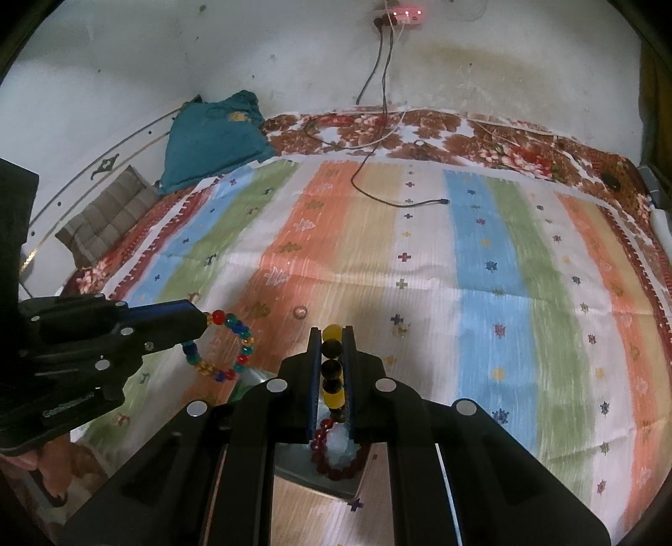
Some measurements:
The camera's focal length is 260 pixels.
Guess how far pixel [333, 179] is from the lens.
About 23.2 in
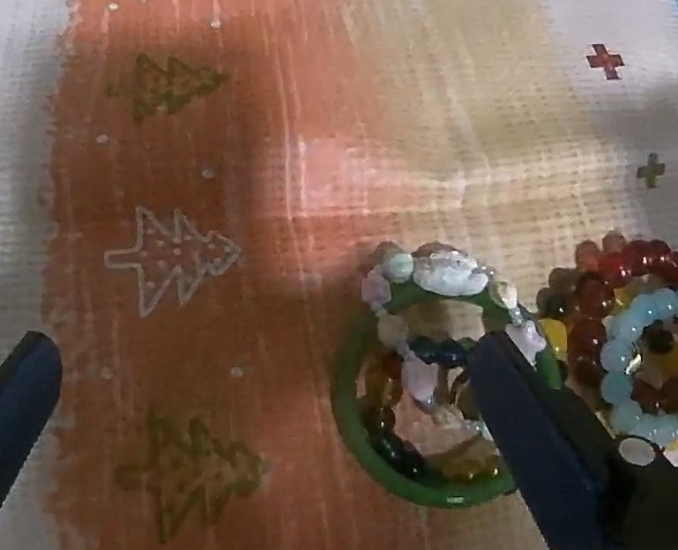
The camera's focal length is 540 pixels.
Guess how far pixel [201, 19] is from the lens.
About 7.5 in
